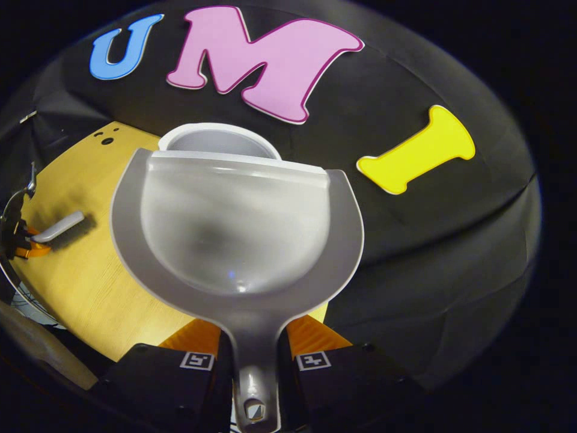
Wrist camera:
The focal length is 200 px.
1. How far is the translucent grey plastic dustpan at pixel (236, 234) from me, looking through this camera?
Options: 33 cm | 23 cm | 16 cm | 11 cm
16 cm
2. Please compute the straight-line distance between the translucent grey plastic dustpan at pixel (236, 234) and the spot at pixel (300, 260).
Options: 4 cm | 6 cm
6 cm
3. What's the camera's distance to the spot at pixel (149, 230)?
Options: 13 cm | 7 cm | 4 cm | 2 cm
13 cm
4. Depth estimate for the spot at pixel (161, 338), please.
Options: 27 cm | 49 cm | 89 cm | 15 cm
27 cm
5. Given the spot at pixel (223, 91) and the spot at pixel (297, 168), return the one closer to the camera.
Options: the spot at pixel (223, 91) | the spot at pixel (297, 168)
the spot at pixel (297, 168)
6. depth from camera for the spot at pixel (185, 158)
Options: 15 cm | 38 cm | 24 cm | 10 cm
15 cm
